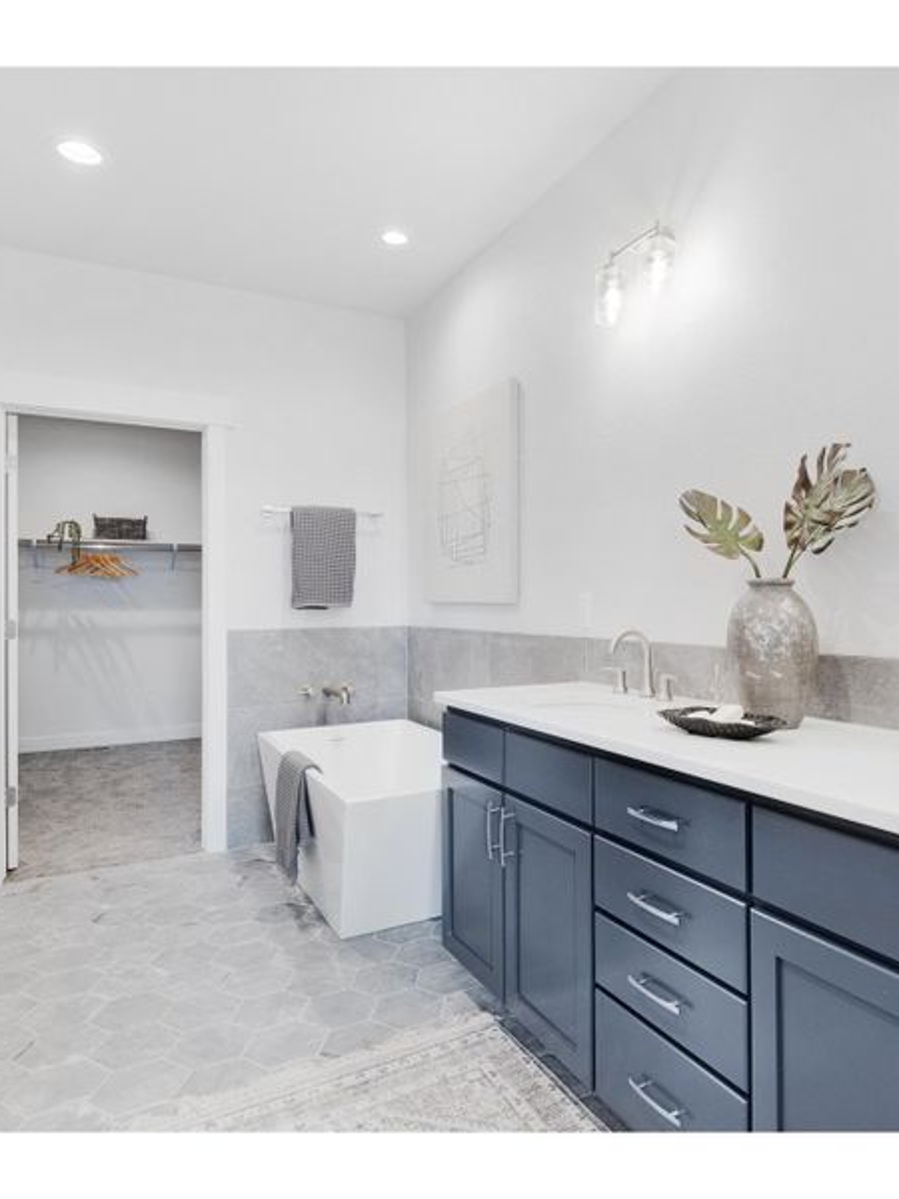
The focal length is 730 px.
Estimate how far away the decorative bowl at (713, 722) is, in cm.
155.5
